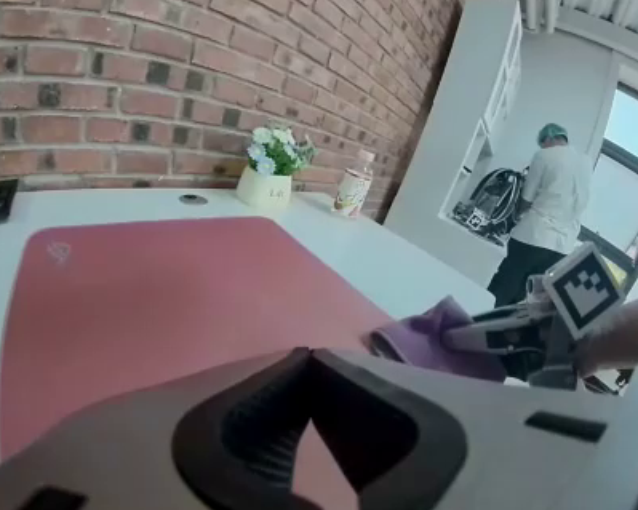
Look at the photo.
### What's the length of the vector from the cloth at pixel 432,333 to pixel 443,47? Round it. Answer in a sentence.
From the cloth at pixel 432,333 to pixel 443,47 it is 142 centimeters.

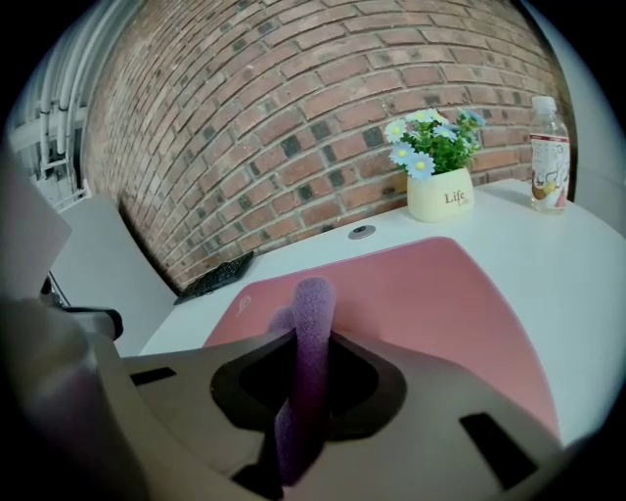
### What's the length of the vector from the cloth at pixel 310,353 to pixel 275,161? Round it. Answer in a sentence.
From the cloth at pixel 310,353 to pixel 275,161 it is 39 centimeters.

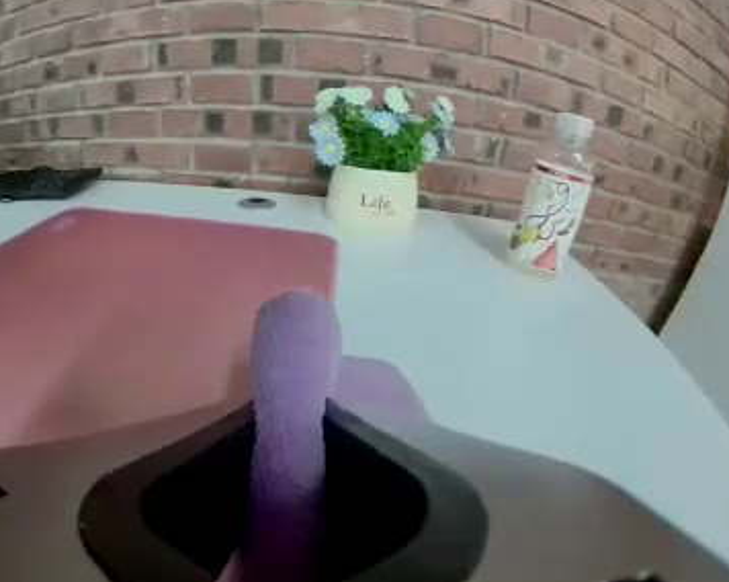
### What's the length of the vector from the flower pot at pixel 373,197 to the purple cloth at pixel 289,410? Round it. Answer in a sentence.
From the flower pot at pixel 373,197 to the purple cloth at pixel 289,410 it is 33 centimeters.

